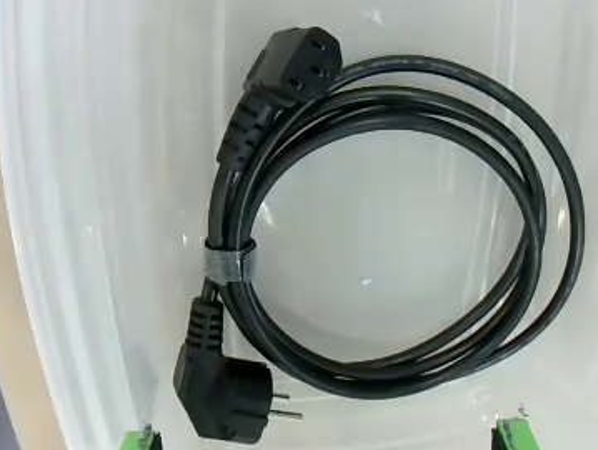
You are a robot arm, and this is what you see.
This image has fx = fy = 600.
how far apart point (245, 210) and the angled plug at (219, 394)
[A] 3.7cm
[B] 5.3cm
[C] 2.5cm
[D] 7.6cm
[D] 7.6cm
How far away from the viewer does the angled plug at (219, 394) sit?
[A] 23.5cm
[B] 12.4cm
[A] 23.5cm
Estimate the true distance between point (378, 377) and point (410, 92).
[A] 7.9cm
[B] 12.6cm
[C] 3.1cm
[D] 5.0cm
[B] 12.6cm
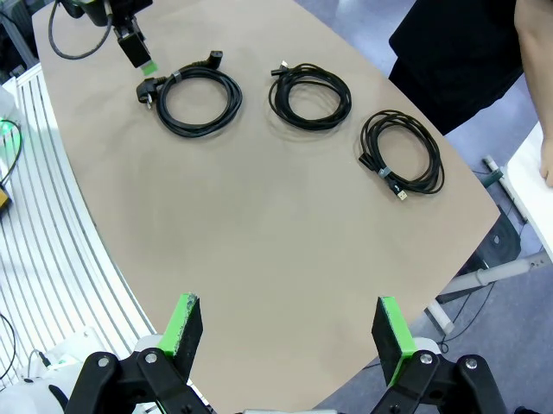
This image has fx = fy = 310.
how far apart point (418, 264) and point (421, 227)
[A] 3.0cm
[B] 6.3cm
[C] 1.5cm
[B] 6.3cm
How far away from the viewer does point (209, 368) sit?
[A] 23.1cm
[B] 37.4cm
[B] 37.4cm
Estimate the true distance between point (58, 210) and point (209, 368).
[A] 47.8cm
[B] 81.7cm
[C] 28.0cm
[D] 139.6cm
[A] 47.8cm
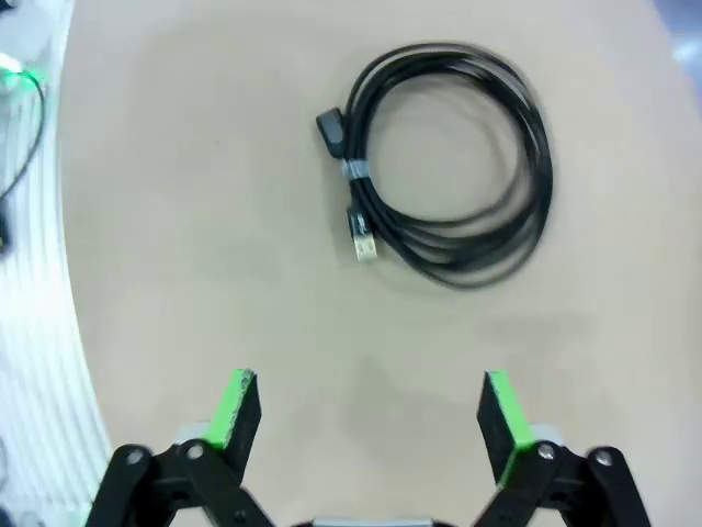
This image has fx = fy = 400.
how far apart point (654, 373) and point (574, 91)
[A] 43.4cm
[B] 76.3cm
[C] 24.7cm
[C] 24.7cm
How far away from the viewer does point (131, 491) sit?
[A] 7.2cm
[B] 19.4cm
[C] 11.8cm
[A] 7.2cm
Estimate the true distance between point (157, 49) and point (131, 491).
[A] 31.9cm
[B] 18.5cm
[A] 31.9cm
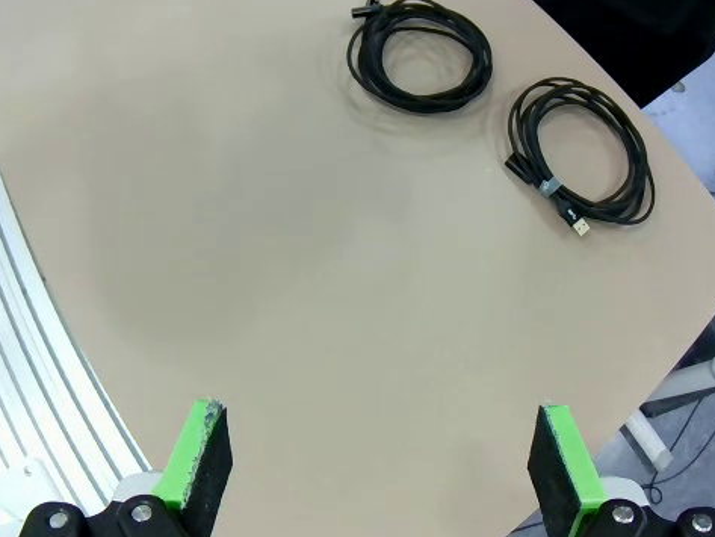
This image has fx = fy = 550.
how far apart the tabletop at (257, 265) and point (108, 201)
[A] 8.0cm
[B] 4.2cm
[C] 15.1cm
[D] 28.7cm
[C] 15.1cm
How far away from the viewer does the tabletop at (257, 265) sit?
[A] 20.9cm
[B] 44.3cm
[B] 44.3cm
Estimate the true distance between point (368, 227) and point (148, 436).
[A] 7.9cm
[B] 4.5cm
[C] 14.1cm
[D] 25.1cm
[D] 25.1cm
